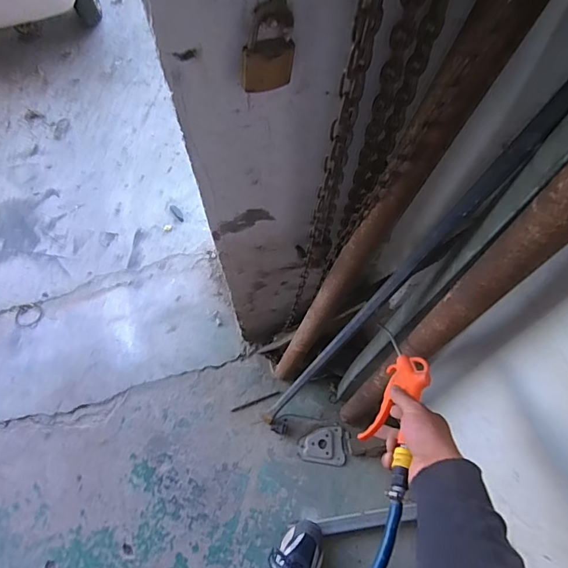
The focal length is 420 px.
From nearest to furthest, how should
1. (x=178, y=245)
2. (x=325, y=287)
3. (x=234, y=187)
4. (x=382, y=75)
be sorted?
(x=382, y=75) → (x=234, y=187) → (x=325, y=287) → (x=178, y=245)

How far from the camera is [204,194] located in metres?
0.56

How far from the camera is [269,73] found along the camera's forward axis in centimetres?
38.5

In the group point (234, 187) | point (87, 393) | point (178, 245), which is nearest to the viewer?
point (234, 187)

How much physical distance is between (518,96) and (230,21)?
0.30m

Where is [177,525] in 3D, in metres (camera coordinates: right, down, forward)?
(-0.275, 0.621, 1.074)

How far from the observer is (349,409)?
43.68 inches

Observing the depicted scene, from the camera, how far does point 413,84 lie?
387 mm

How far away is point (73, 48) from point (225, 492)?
6.733 feet

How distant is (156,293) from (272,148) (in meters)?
0.93

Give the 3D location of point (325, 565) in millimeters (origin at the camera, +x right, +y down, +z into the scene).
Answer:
(98, 683, 1024)

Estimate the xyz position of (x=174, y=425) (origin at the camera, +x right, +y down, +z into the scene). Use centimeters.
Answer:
(-30.5, 39.3, 116.0)

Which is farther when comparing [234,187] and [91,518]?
[91,518]

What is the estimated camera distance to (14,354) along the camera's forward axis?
1.23m

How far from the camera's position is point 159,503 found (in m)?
1.09

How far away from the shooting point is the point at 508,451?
0.70 meters

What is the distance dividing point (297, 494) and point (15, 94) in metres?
1.93

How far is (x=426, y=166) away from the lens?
43.8cm

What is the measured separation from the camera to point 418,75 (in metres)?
0.38

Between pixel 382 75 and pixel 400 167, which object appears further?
pixel 400 167

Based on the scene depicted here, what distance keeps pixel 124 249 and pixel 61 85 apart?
0.95 meters

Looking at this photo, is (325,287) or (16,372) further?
(16,372)

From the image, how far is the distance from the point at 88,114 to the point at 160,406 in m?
1.27
